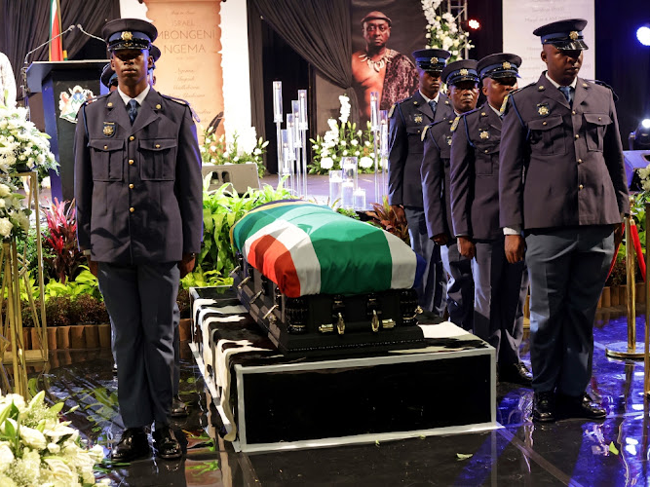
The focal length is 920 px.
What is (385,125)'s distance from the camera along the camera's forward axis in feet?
25.7

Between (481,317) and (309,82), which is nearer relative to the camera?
(481,317)

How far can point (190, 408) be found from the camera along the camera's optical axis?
13.7 ft

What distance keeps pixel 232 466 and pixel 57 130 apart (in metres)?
4.14

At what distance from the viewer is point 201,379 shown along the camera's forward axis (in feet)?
15.3

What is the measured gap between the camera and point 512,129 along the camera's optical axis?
3881mm

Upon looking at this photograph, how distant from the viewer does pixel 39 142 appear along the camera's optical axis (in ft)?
16.2

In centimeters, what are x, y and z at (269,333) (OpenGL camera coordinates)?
(-24, -39, -394)

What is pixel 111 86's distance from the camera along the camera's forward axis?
4.63 m

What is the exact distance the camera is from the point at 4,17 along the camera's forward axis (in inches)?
487

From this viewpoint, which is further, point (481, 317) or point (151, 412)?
point (481, 317)

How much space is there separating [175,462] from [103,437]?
1.52ft

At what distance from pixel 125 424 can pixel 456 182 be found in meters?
1.98

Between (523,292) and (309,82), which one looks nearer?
(523,292)

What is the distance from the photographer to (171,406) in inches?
141

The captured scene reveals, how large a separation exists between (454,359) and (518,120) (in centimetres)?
104

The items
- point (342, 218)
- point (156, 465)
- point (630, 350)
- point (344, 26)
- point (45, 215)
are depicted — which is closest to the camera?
point (156, 465)

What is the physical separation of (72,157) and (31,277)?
1.23 metres

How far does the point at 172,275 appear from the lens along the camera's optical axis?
3.58m

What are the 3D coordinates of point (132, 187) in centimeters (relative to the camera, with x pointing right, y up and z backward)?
(-74, 21, -350)

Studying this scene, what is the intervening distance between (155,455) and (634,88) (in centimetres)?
1025

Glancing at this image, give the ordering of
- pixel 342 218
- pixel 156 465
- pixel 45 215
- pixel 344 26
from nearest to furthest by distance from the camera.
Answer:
pixel 156 465 < pixel 342 218 < pixel 45 215 < pixel 344 26

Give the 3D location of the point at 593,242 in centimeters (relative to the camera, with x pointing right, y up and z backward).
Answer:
(111, 1, -380)
